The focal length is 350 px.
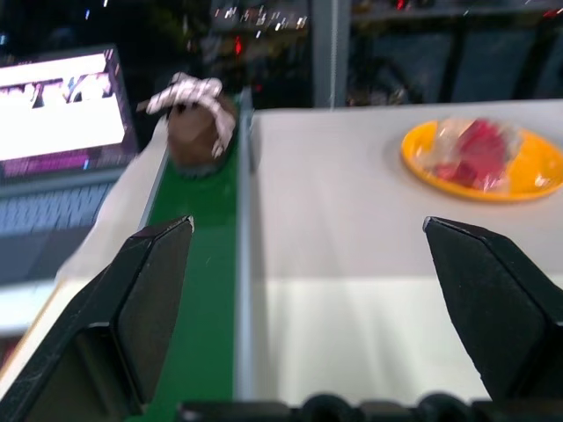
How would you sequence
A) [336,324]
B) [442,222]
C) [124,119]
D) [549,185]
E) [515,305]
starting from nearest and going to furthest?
1. [515,305]
2. [442,222]
3. [336,324]
4. [549,185]
5. [124,119]

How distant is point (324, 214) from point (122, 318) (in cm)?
32.7

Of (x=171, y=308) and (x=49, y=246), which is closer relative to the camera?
(x=171, y=308)

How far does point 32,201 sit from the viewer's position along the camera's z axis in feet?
1.884

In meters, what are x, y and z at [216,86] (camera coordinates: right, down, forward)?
(-0.075, -0.145, 0.400)

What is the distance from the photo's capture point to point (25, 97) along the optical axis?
530mm

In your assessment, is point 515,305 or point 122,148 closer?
point 515,305

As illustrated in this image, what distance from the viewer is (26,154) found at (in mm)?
555

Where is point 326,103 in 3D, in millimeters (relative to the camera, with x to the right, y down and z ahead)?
(115, -281, 895)

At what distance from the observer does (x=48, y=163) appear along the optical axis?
1.842ft

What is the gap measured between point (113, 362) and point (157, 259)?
2.1 cm

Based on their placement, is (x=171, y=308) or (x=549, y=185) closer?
(x=171, y=308)

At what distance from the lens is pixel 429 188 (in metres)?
0.404

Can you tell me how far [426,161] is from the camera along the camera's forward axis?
17.06 inches

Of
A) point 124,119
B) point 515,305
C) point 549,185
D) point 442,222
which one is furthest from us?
point 124,119

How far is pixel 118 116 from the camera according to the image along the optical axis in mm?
547

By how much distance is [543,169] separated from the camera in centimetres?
40.4

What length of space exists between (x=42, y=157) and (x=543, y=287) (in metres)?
0.668

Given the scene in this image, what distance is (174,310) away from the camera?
8.4cm

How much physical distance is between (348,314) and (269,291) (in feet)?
0.228

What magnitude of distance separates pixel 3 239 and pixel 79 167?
151 millimetres

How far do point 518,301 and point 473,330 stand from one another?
0.058 feet

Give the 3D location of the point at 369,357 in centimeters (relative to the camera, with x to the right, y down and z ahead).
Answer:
(6.4, 10.7, 25.4)
